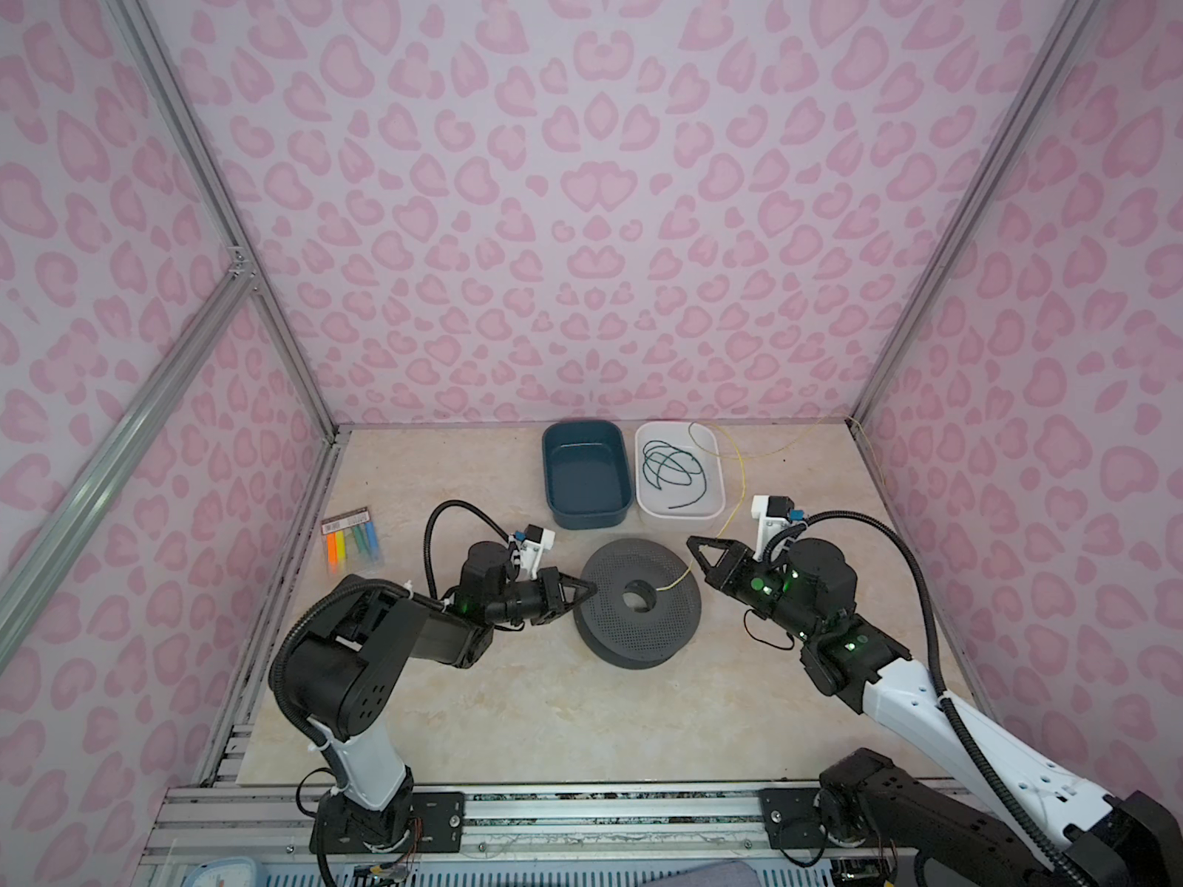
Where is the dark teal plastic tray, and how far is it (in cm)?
(585, 460), 117.4 cm
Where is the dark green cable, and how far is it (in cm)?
(642, 453), 113.3 cm
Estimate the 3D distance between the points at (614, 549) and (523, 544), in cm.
15.5
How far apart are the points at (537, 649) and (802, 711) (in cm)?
41.9
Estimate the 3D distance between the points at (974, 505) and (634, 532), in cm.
57.4
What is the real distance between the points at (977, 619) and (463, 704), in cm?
85.6
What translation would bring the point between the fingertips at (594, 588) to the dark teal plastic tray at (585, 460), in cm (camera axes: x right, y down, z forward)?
-0.3, -20.9, 29.6
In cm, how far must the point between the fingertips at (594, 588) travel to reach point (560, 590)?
6.4
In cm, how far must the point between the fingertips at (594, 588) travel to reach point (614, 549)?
7.6
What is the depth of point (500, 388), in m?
1.19
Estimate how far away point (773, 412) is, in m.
1.25
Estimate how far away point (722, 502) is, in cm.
101.4
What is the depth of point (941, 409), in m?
1.01
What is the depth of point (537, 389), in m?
1.20
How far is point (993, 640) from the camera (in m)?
0.89
